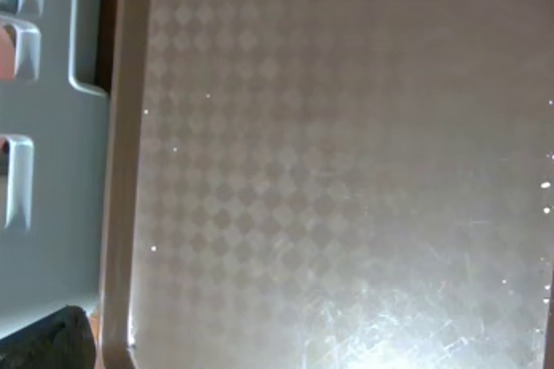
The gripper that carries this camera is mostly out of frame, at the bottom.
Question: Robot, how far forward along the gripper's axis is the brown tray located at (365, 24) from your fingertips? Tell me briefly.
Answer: Roughly 22.6 cm ahead of the tips.

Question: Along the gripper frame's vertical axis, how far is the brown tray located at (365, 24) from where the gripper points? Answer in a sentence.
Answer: Moving 2.3 cm up aligns it.

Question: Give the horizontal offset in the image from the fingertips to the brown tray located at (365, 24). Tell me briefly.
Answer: 1.2 cm right, approximately.

